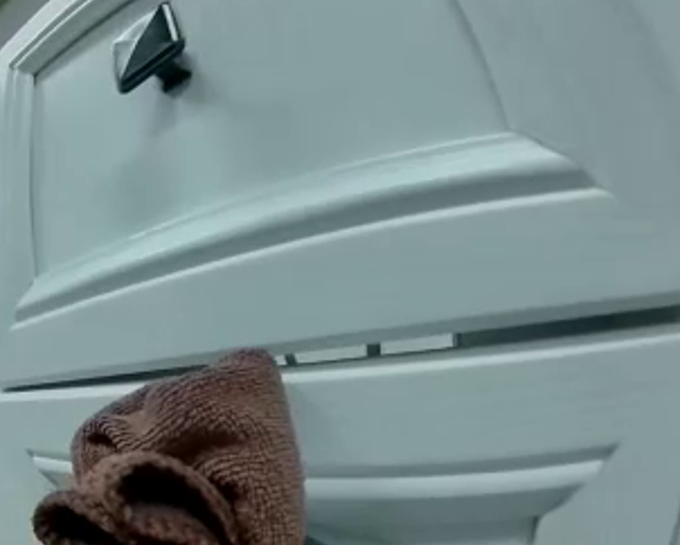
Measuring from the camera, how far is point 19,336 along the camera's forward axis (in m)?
0.115

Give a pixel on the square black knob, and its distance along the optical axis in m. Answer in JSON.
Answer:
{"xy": [147, 48], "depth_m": 0.101}

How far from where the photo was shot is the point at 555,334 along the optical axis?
8.8 cm

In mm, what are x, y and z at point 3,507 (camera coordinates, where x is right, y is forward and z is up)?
(-207, 111, -141)

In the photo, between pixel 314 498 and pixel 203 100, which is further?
pixel 203 100

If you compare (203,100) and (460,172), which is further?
(203,100)

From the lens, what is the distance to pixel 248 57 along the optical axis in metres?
0.115

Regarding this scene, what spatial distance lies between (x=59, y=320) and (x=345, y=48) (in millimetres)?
150

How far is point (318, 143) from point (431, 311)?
6.0 cm

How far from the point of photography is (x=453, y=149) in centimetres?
9.8

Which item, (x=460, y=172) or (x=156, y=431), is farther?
(x=460, y=172)

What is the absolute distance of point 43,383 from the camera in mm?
112

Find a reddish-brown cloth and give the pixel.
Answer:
[190,534]

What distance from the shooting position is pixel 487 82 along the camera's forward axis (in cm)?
9.9

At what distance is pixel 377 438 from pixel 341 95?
0.102m

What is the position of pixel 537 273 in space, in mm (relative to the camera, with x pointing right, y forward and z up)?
(51, 87, 1)

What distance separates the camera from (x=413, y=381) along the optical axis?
8.9 cm

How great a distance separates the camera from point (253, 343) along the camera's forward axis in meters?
0.096
